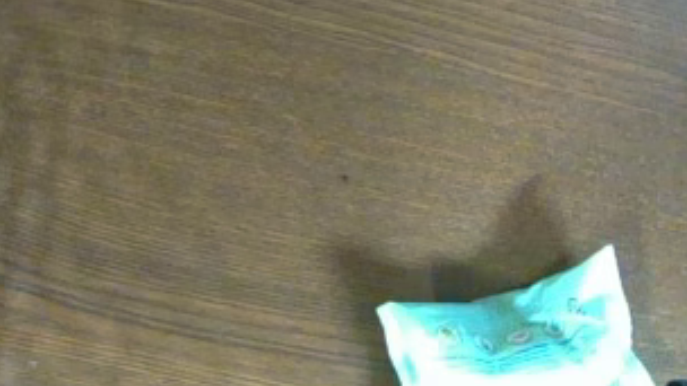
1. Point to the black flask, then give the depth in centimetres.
There isn't a black flask in this view.
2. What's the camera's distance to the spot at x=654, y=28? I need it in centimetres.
Roughly 40.3 centimetres from the viewpoint.
